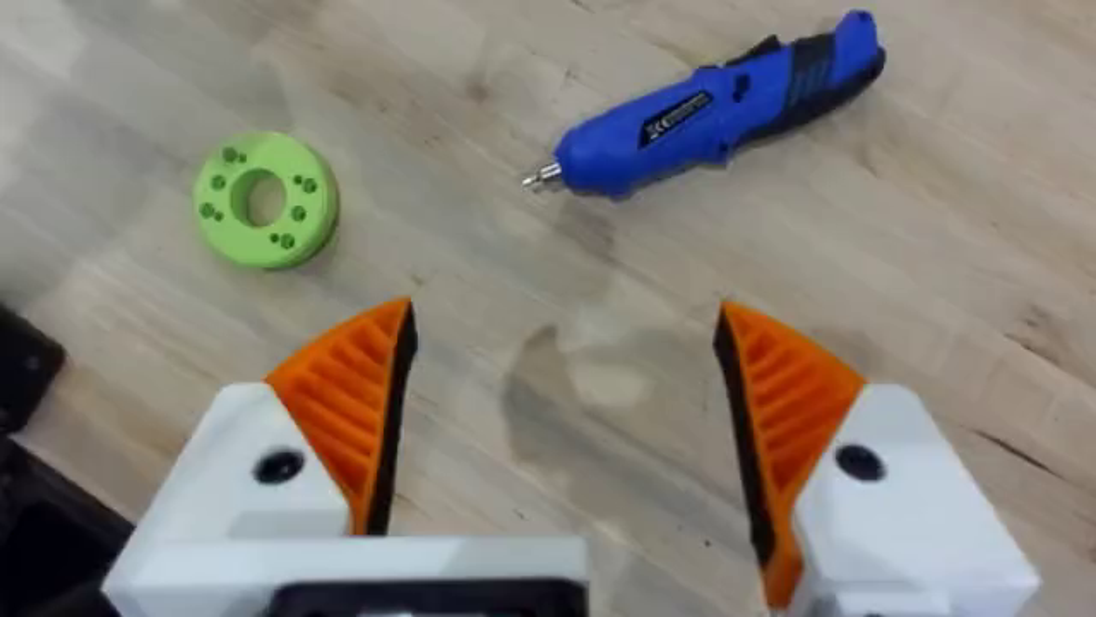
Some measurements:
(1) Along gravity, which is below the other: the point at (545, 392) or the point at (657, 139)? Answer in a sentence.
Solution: It's the point at (545, 392).
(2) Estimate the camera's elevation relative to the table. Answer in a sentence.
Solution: It's 16.1 inches up.
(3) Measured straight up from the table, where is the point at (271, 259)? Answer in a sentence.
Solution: Its height is 0.7 inches.
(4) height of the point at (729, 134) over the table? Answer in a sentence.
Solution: It's 1.4 inches up.
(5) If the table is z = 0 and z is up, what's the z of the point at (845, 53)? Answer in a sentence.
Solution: It's 1.5 inches up.
